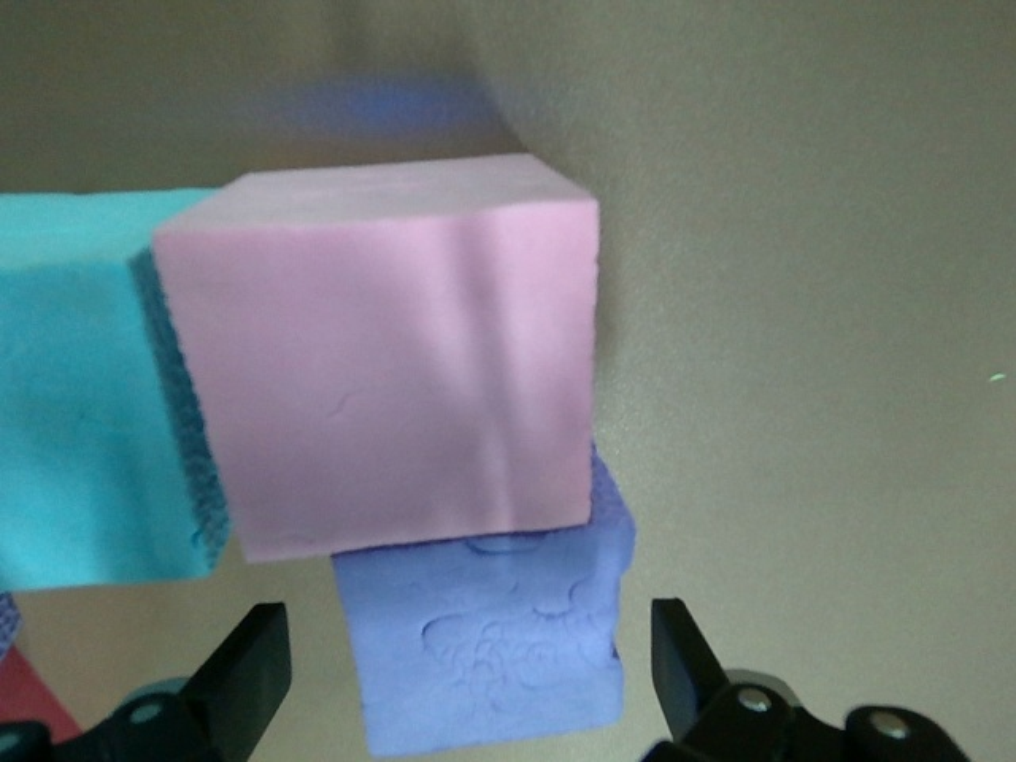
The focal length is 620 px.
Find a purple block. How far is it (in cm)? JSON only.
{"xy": [484, 651], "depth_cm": 12.4}
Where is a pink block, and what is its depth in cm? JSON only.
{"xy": [381, 381], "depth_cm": 9.5}
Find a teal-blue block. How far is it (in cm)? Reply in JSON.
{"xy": [80, 399], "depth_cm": 9.2}
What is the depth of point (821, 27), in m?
0.137
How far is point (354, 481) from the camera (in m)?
0.102
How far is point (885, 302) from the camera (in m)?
0.170
